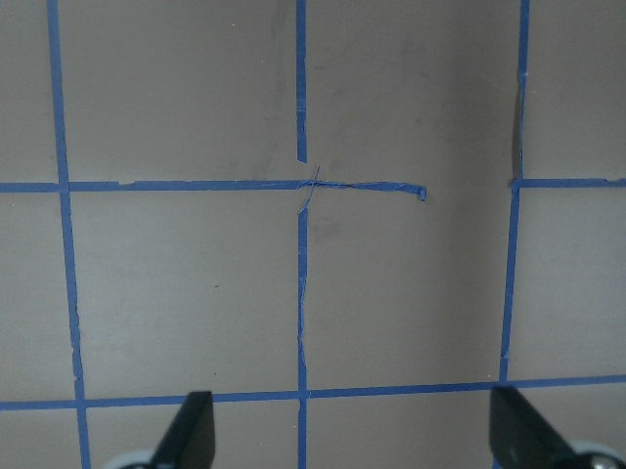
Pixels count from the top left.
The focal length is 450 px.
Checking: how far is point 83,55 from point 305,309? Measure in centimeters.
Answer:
35 cm.
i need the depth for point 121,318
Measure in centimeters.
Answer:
49 cm.
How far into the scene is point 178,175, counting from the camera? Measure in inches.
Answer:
19 in.
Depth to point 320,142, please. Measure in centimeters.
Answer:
48 cm.
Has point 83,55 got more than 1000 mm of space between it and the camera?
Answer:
No.
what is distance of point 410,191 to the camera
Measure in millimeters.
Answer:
496 mm.
